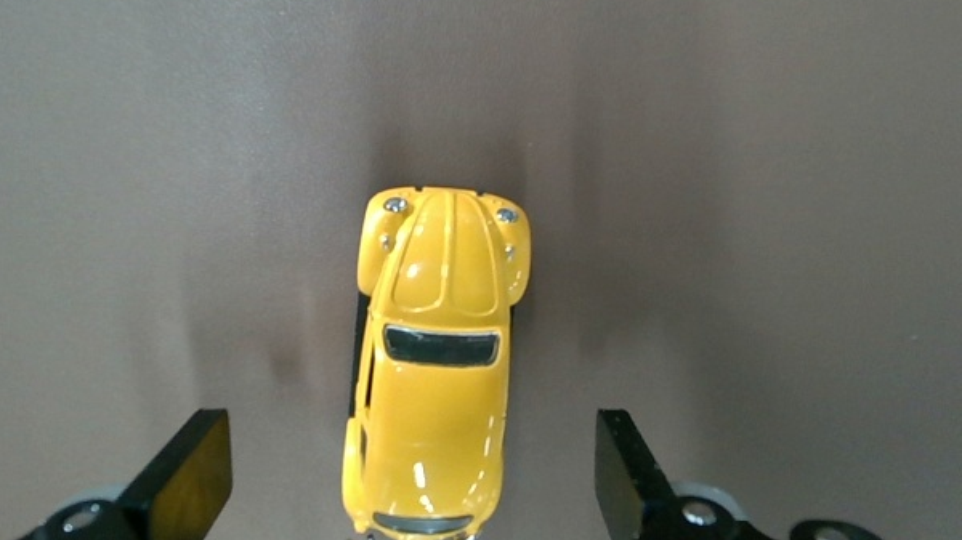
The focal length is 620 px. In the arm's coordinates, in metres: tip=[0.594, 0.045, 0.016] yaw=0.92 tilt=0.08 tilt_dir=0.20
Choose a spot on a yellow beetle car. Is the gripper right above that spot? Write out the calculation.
Yellow beetle car: at (443, 268)
Spot straight below the gripper: (414, 422)
Gap right in the picture ≈ 0.008 m
Gap up in the picture ≈ 0.044 m
Picture right, in the arm's axes = (cos(yaw), sin(yaw)) = (cos(0.92), sin(0.92)) = (0.606, 0.796)
Picture up, in the arm's axes = (-sin(yaw), cos(yaw)) = (-0.796, 0.606)
Move = gap right × picture right + gap up × picture up = 0.008 × (0.606, 0.796) + 0.044 × (-0.796, 0.606) = (-0.030, 0.033) m
Goal = tip + move = (0.594, 0.045) + (-0.030, 0.033) = (0.564, 0.078) m
Distance to move = √((-0.030)² + 0.033²) = 0.045 m
Lined up (within 0.02 m)? 0.045 ≥ 0.02, so no
